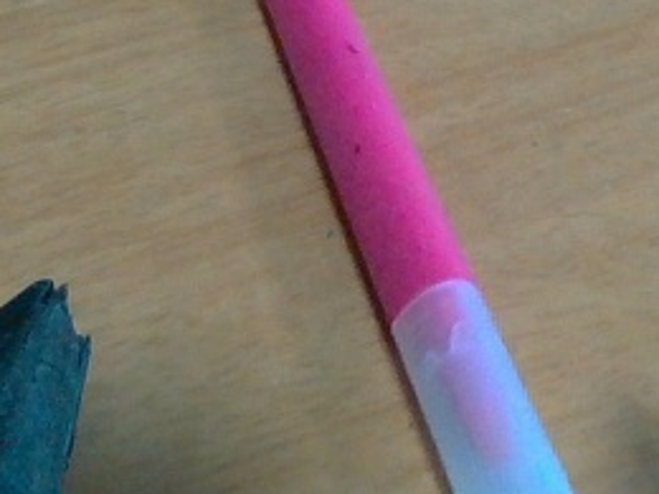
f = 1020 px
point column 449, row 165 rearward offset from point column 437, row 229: 2.5 cm
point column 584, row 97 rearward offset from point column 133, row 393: 4.1 cm
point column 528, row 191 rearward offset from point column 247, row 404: 2.6 cm
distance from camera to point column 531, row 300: 17.0 cm
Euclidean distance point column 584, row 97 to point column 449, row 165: 3.4 cm
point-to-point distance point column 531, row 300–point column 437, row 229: 2.1 cm
